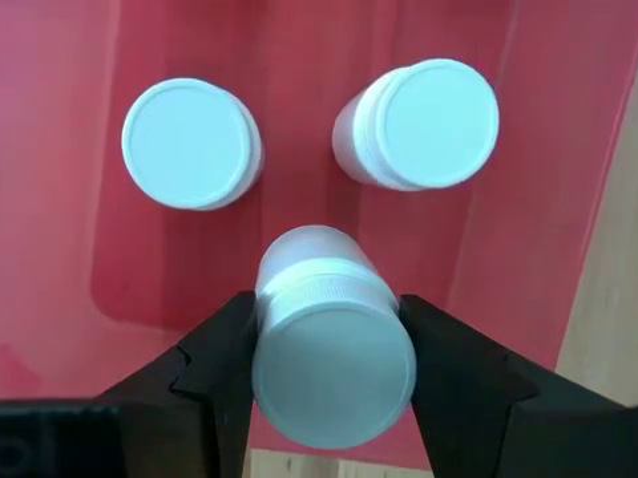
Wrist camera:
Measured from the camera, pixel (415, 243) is 7.7 inches away.
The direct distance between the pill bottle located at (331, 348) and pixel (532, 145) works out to 5.9 inches.
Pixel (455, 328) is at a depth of 3.5 inches.
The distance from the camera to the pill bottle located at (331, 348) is 3.7 inches.
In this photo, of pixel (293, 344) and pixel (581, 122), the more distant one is pixel (581, 122).
